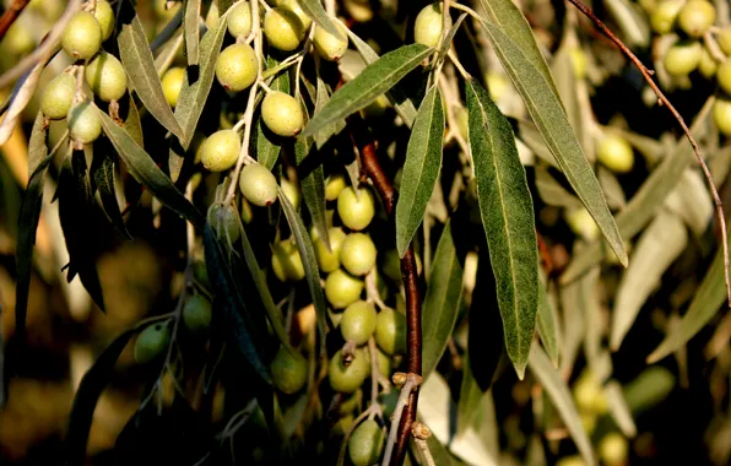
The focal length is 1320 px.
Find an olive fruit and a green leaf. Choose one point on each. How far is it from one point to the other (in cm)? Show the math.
Olive fruit: at (106, 77), depth ≈ 34.0 cm
Green leaf: at (505, 222), depth ≈ 32.2 cm
Difference across the image ≈ 10.8 cm
Depth difference = 34.0 - 32.2 = 1.8 cm
Total distance = sqrt(difference across the image^2 + depth difference^2) = sqrt(10.8^2 + 1.8^2) = 10.9 cm
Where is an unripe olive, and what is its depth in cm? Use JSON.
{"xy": [82, 36], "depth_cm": 33.0}
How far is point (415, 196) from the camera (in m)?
0.324
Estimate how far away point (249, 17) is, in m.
0.344
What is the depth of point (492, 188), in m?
0.324
